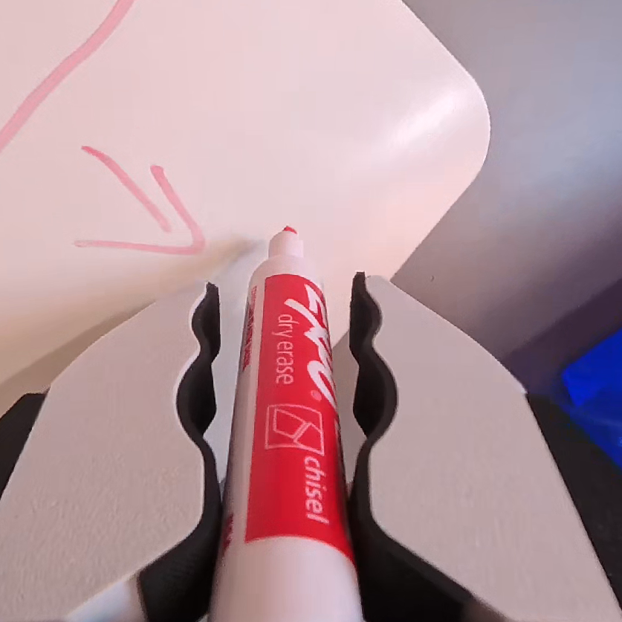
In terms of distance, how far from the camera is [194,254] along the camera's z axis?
6.46 inches

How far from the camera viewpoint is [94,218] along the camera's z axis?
6.19 inches

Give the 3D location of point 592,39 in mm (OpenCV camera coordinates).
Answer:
(84, -82, 187)

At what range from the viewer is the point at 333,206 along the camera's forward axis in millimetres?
172

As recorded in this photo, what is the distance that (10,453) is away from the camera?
0.08 meters

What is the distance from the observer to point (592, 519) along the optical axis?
2.92 inches

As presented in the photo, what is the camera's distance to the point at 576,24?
186 mm

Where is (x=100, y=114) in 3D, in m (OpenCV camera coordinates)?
(-0.056, -0.051, 0.155)

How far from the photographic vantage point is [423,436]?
0.282 feet

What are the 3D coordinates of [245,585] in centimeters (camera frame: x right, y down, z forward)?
(-0.8, 3.1, 6.6)

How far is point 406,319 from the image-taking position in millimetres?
112

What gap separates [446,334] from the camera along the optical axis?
0.11m
